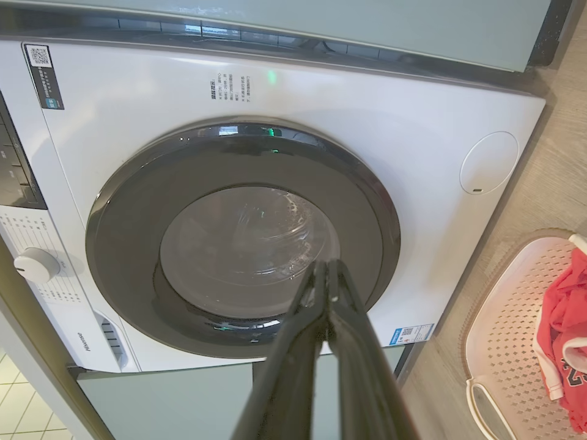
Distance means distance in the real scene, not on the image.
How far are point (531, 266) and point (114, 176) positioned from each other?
1.859 feet

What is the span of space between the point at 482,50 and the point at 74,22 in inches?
20.75

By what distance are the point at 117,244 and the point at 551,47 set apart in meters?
0.717

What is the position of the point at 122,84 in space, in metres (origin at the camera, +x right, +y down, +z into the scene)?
(-0.203, -0.163, 0.375)

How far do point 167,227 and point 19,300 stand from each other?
0.296 m

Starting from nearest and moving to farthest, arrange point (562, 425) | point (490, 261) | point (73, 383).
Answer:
point (562, 425), point (490, 261), point (73, 383)

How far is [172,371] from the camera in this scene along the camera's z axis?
0.680m

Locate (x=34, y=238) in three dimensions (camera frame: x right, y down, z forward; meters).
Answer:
(-0.379, 0.026, 0.470)

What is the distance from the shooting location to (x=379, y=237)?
18.85 inches

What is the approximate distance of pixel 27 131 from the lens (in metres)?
0.390

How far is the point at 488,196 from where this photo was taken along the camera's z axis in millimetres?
513

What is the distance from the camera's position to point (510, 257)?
37.6 cm

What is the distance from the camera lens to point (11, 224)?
45.5 cm

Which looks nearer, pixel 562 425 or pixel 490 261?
pixel 562 425

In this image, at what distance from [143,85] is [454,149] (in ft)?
1.454

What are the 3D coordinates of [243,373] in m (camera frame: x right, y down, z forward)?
(-0.114, 0.354, 0.710)

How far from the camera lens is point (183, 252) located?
1.802ft

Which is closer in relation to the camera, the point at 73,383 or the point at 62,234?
the point at 62,234

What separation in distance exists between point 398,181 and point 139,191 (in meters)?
0.376

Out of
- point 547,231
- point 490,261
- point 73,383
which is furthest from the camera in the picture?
point 73,383

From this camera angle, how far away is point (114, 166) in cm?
42.1

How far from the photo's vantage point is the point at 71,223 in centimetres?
46.1

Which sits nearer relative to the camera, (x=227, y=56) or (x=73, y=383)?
(x=227, y=56)
